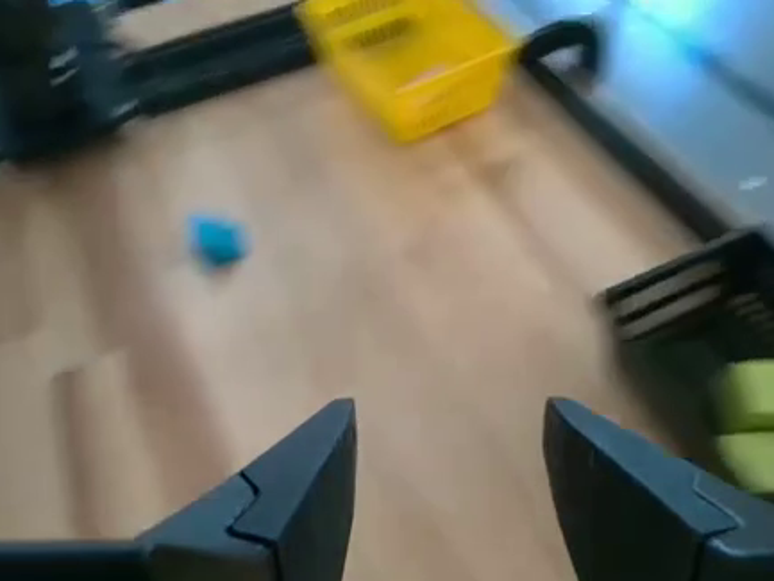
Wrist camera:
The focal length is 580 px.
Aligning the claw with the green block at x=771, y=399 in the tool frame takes 0.172 meters right and 0.080 meters down.
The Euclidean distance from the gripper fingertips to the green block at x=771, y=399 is 0.249 meters.
